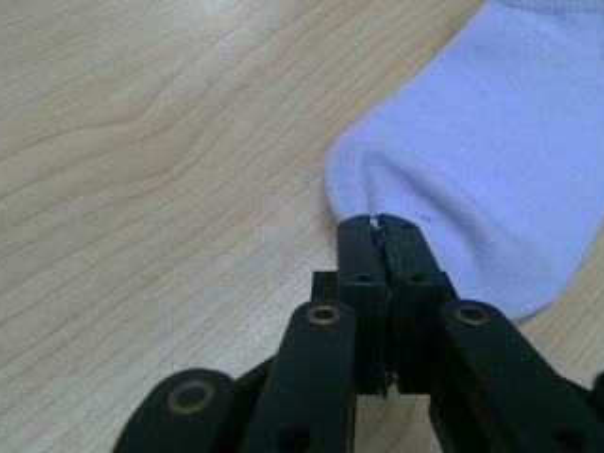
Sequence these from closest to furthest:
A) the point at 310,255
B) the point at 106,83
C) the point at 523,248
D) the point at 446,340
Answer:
the point at 446,340 < the point at 523,248 < the point at 310,255 < the point at 106,83

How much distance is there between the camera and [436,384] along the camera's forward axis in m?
0.073

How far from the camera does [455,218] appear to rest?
104 millimetres

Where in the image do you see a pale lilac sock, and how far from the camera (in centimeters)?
(536, 142), 12.7 centimeters

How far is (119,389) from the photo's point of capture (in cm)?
10.5

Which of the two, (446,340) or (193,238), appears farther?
(193,238)

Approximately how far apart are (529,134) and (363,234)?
0.079 metres

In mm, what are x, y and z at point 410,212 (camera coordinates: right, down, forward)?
(29, -4, 107)

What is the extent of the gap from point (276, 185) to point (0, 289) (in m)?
0.080

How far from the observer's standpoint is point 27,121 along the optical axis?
0.457ft

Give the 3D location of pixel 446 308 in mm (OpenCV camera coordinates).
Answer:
(25, 14, 69)

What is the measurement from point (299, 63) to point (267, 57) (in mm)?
12

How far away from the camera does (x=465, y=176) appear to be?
4.51 inches

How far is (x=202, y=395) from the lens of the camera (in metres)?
0.059

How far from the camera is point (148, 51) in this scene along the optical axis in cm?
15.4

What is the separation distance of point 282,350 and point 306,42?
0.130 meters

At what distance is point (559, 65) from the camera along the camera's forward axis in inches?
5.81

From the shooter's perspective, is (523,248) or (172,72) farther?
(172,72)
